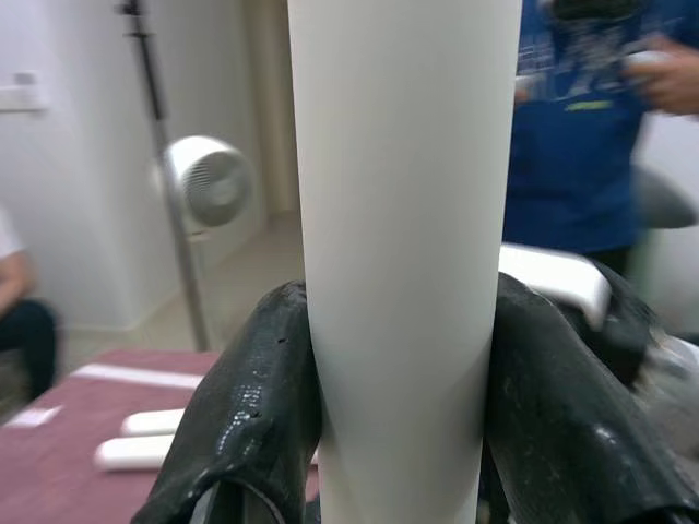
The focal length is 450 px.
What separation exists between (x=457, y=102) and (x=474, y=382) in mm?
43

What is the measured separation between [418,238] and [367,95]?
2.0 centimetres

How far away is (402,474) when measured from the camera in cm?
7.4

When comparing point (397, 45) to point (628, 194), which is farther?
point (628, 194)

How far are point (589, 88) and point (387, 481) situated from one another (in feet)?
2.964

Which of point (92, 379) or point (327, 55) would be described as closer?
point (327, 55)

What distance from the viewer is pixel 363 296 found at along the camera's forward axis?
66mm

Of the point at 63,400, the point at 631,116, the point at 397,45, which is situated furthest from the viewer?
the point at 631,116

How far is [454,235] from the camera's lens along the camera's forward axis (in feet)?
0.205

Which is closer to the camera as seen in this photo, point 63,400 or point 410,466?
point 410,466

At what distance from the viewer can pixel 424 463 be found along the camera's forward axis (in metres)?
0.073

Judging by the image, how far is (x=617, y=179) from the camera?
0.878 m

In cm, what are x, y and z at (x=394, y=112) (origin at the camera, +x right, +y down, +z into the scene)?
(0.5, -1.9, 5.8)

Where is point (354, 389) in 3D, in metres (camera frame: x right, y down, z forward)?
(0.000, 0.021, 0.072)

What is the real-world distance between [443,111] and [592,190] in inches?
37.33

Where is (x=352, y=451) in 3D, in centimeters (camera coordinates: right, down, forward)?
(-0.1, 3.3, 7.5)

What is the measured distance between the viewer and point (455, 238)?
0.063 meters

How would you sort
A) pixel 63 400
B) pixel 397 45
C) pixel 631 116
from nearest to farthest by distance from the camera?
pixel 397 45 → pixel 63 400 → pixel 631 116

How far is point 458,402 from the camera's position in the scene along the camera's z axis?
7.1 centimetres

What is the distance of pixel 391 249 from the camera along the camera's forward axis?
6.3cm

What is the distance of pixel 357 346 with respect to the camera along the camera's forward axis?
0.226ft
